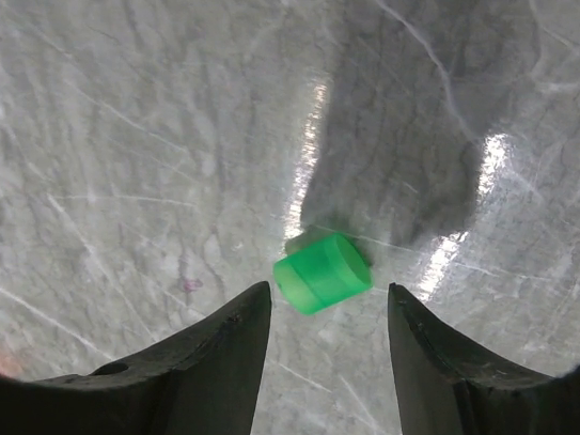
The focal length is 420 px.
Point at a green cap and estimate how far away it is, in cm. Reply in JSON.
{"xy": [322, 273], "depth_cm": 15.7}
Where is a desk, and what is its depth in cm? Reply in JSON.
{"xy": [153, 118], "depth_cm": 15.1}
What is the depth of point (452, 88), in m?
0.126
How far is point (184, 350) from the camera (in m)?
0.088
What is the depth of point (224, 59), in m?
0.135
